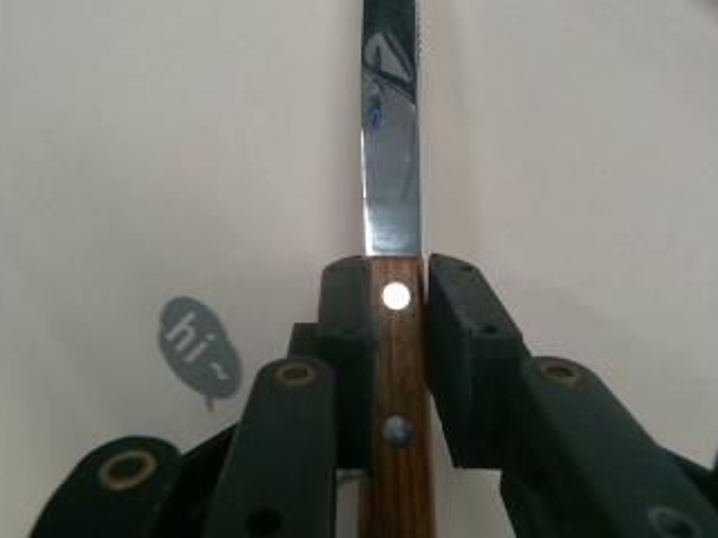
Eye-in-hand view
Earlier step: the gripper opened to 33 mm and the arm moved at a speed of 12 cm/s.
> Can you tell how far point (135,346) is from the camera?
135 millimetres
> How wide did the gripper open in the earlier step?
The gripper opened to 33 mm.
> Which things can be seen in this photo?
A knife, the black jaws of a gripper, and a pale surface with a grey speech bubble on it.
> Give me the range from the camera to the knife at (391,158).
99 millimetres
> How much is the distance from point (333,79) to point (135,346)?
97 millimetres
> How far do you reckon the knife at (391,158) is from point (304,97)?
61 millimetres
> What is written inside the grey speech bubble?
It has the word "hi" followed by a wavy dash in white.
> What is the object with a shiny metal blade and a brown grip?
A knife
